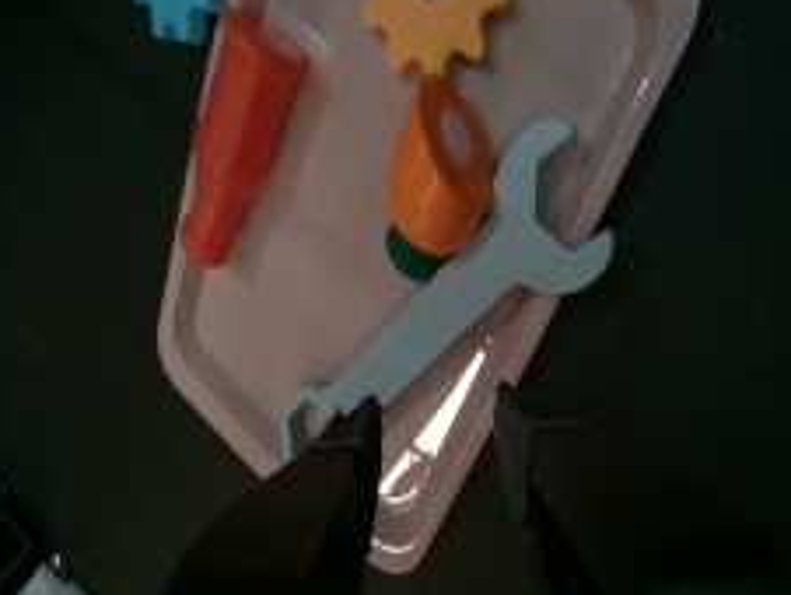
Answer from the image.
Coming at the red-orange stick-shaped toy at (236, 134) from the same side as the grey-blue plastic toy wrench at (449, 299): is that the right or left in the camera image?
Right

For someone behind the camera facing the same way, is the red-orange stick-shaped toy at (236, 134) on their right-hand side?
No

In pixel coordinates with the origin at the top-left and y increasing downward, which has the smaller y value: the grey-blue plastic toy wrench at (449, 299) or the red-orange stick-shaped toy at (236, 134)?
The red-orange stick-shaped toy

